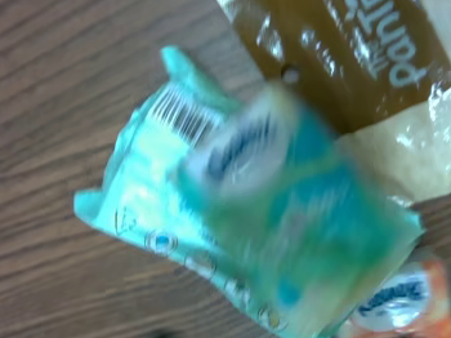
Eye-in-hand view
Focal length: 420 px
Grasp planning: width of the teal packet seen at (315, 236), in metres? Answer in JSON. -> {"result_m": 0.050}
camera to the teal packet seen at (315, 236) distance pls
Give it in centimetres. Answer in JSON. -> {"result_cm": 12.8}
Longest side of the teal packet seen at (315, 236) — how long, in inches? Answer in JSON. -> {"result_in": 2.9}
